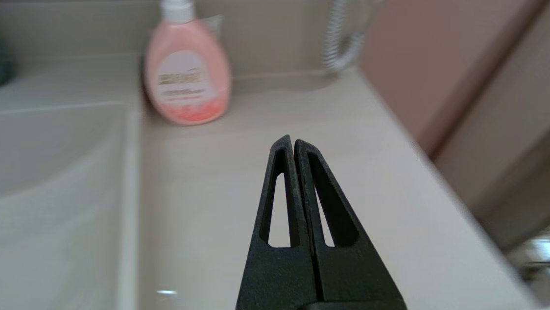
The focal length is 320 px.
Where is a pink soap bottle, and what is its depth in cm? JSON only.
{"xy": [187, 70], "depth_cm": 39.3}
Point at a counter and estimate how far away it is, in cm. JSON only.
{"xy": [261, 131], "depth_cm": 46.2}
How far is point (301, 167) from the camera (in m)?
0.111
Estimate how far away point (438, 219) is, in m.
0.386
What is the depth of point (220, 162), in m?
0.421
